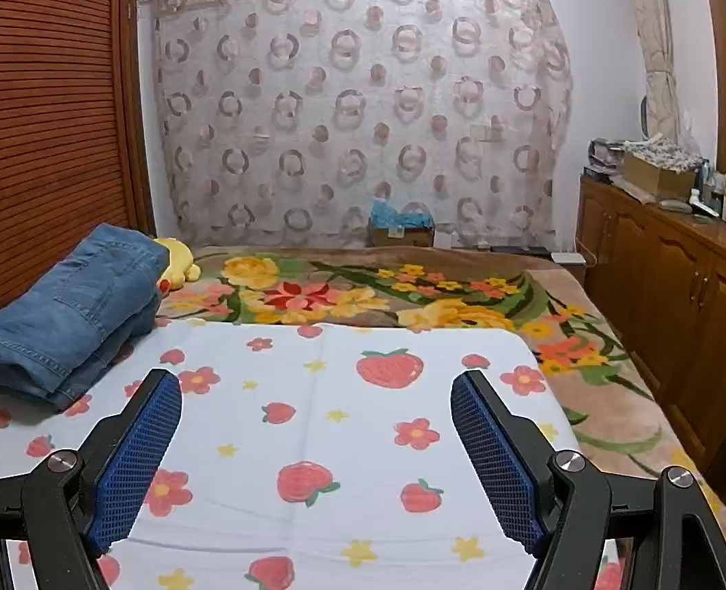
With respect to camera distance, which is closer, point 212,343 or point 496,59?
point 212,343

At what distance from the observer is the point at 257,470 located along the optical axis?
1.258 feet

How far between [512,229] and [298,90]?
4.212 feet

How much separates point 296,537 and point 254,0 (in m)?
2.248

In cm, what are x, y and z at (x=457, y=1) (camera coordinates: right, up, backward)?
(50.3, 139.6, -169.9)

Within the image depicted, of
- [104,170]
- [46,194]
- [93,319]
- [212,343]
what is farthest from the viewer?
[104,170]

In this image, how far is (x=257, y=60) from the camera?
188.9 centimetres

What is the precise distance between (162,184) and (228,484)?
2.251 meters

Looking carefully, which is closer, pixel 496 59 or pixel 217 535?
pixel 217 535

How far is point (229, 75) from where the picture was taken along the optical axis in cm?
192.9

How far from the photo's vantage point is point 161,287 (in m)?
1.170

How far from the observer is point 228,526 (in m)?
0.319

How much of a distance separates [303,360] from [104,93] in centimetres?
111.0

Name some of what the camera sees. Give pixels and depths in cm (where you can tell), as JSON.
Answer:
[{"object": "wooden cabinet", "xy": [694, 290]}, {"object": "jeans", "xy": [73, 314], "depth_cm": 44.5}, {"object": "strawberry sheet", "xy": [319, 454], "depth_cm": 40.6}, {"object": "yellow plush toy", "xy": [175, 263]}]

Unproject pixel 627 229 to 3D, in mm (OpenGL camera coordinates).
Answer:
(1109, 252, -1541)

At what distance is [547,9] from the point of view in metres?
1.656

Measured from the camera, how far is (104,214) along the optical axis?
112.1cm

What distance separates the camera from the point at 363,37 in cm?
182.0
